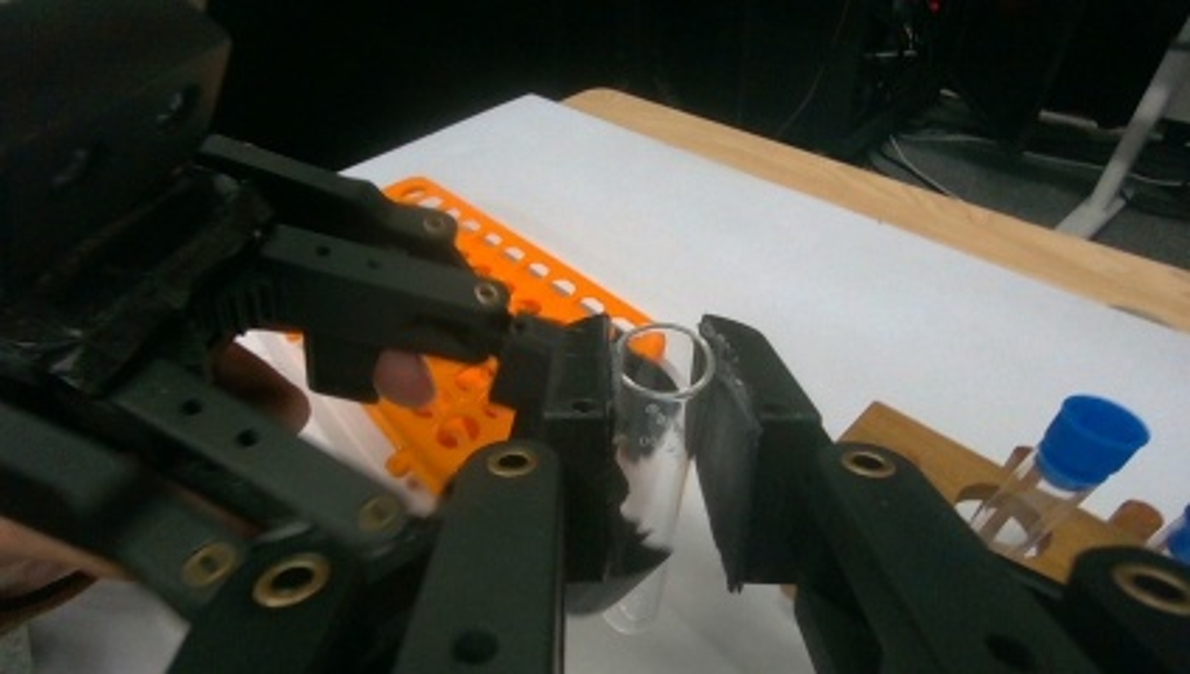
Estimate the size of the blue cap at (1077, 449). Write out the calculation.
Physical span ~ 2.2 cm
Opposite edges: (1048, 479), (1120, 408)
Apparent span = sqrt((1120 - 1048)**2 + (479 - 408)**2) = 101 px
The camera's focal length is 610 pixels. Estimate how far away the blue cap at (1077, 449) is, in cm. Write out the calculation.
Depth = focal length * physical span / apparent span = 610 * 2.2 / 101 = 13.3 cm
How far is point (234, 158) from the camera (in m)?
0.13
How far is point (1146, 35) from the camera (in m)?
1.58
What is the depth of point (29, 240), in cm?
9.7
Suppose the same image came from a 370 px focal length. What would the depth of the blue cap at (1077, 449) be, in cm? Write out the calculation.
Depth = focal length * physical span / apparent span = 370 * 2.2 / 101 = 8.1 cm
